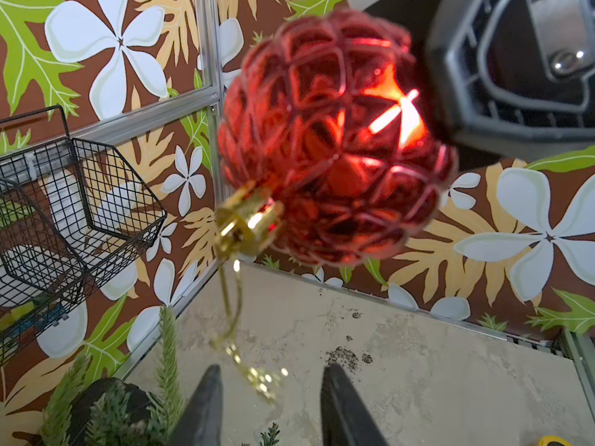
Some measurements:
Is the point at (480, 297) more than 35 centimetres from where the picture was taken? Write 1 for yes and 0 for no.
1
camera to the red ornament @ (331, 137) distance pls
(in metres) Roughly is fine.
Maybe 0.06 metres.
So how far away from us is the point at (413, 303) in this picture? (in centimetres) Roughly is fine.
81 centimetres, roughly.
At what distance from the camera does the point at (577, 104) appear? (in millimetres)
96 millimetres.
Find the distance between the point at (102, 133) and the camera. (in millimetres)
Maybe 464 millimetres.
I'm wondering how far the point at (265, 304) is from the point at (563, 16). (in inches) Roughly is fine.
About 28 inches, straight-line.
